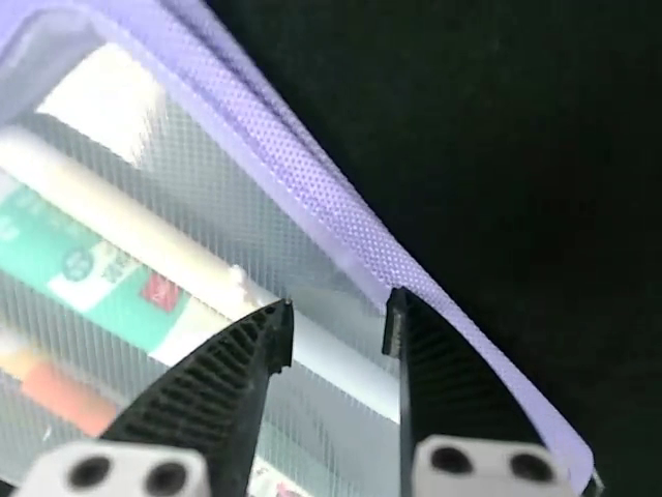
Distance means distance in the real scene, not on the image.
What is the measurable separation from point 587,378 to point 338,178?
0.102 meters

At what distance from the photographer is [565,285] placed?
0.445 ft

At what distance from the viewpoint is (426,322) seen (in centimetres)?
12.0

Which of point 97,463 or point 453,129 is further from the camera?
point 453,129

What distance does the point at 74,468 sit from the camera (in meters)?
0.074

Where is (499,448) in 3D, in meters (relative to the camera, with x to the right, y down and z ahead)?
(0.029, 0.034, 0.078)

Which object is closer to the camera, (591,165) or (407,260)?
(591,165)

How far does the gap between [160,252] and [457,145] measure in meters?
0.096

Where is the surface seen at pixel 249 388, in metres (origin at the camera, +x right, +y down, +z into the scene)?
(-0.016, 0.031, 0.100)

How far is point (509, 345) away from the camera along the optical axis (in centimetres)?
15.2

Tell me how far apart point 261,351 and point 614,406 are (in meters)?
0.120

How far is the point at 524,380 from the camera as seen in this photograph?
155mm

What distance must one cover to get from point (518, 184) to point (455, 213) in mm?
18

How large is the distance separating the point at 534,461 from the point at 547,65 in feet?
0.284

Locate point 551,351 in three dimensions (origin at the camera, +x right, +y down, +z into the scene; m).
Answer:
(0.072, 0.034, 0.149)

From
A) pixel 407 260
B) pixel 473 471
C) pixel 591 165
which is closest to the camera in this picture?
pixel 473 471

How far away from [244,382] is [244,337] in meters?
0.017

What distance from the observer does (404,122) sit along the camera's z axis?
0.127 meters

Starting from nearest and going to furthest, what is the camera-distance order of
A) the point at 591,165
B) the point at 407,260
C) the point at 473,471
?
the point at 473,471 < the point at 591,165 < the point at 407,260

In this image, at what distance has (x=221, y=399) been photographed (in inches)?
3.77

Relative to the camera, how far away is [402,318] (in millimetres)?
123

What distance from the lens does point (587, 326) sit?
0.140 m

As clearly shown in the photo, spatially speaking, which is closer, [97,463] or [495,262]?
[97,463]
